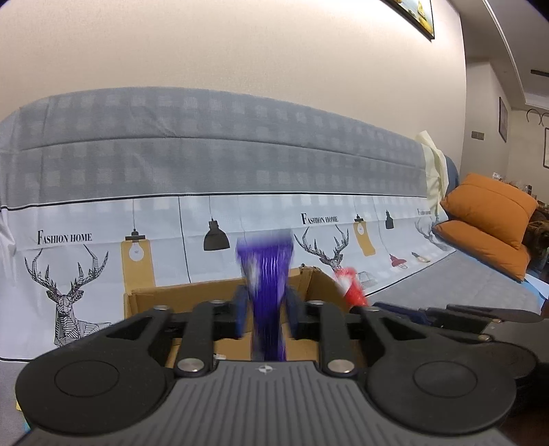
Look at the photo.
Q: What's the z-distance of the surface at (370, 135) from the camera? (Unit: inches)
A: about 31.9 inches
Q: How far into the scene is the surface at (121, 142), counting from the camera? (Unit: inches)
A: about 18.0 inches
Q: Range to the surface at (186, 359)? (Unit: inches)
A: about 2.4 inches
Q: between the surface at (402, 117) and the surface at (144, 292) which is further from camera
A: the surface at (402, 117)
